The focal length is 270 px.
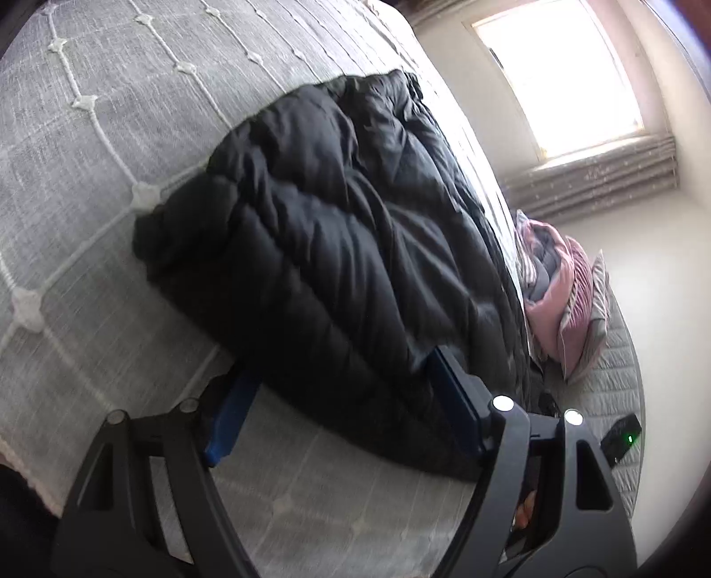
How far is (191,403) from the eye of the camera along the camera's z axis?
0.069 m

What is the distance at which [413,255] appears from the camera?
0.400ft

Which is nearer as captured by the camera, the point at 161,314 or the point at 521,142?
the point at 161,314

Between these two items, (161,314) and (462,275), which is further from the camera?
(462,275)

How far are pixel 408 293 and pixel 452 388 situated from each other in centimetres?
4.4

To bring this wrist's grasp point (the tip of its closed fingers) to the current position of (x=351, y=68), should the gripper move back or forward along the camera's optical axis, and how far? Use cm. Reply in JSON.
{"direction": "forward", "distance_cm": 13.4}

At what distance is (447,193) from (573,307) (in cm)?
117.2

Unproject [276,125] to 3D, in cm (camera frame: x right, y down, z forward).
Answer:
(-2.6, -6.1, 9.0)

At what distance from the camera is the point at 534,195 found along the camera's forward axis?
6.664ft

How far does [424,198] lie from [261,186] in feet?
0.312

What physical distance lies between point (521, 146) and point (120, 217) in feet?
9.249

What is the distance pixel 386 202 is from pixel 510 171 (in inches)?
107.78

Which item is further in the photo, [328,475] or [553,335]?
[553,335]

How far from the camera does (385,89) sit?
14.9cm

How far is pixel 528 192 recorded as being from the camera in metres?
2.043

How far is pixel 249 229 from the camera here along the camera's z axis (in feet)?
0.243

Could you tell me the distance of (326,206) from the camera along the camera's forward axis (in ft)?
0.313

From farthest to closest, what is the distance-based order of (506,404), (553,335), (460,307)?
(553,335) > (460,307) > (506,404)

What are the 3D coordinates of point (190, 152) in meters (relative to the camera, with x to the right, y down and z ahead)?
(-0.074, -0.063, 0.105)

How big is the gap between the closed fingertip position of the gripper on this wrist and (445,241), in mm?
81

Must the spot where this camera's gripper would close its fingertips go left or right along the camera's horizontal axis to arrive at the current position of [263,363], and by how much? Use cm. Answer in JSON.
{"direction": "left", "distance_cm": 2.9}

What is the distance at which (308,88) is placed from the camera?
114 millimetres

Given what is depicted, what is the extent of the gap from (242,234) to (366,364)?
6.5 centimetres

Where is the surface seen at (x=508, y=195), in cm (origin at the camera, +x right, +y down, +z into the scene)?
(154.2, -83.3, 214.0)

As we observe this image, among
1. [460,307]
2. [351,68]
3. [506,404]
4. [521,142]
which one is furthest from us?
[521,142]

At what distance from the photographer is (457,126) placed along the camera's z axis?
0.781 meters

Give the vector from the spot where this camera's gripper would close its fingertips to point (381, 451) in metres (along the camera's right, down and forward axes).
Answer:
(0.023, 0.068, 0.014)
